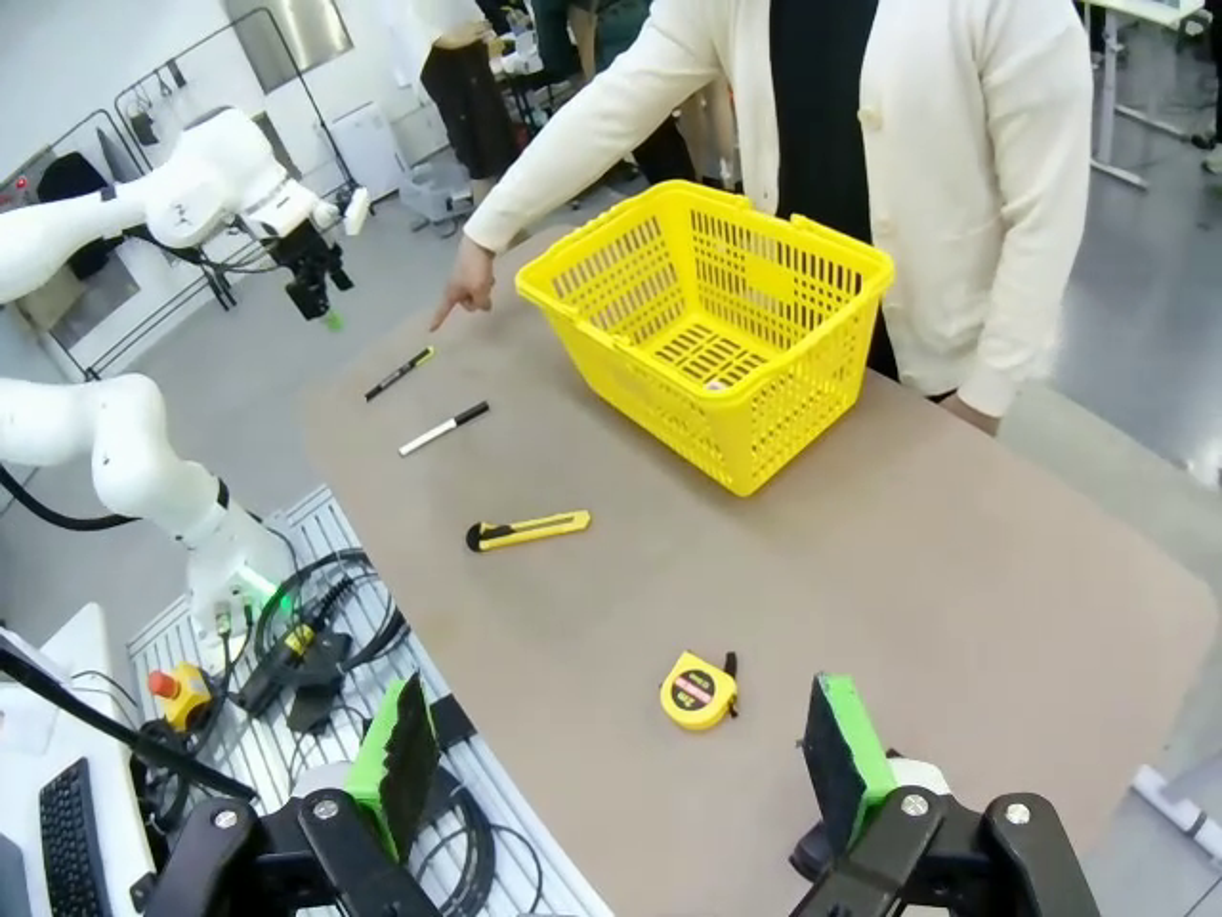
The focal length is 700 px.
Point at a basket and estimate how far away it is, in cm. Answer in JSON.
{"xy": [707, 323], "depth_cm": 90.1}
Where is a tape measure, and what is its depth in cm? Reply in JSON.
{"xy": [699, 694], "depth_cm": 57.1}
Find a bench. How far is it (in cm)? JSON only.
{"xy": [917, 574], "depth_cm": 60.7}
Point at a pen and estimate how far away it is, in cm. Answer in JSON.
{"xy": [398, 375], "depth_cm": 103.6}
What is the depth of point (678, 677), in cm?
58.7
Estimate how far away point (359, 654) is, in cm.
85.7
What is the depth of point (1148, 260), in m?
2.002
